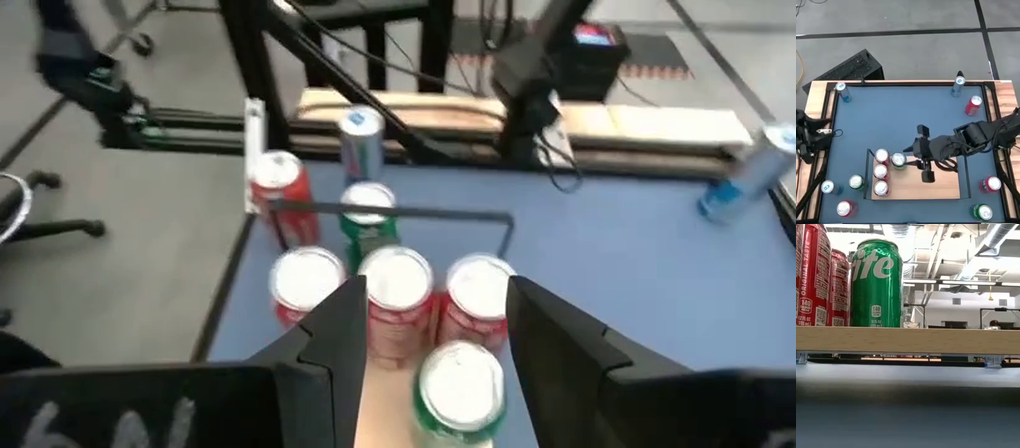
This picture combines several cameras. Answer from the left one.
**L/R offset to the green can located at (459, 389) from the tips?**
Roughly 24 mm to the right for the green can located at (459, 389).

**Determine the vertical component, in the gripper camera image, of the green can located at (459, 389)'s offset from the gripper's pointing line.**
Moving 130 mm down aligns it.

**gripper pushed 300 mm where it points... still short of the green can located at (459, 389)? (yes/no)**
No.

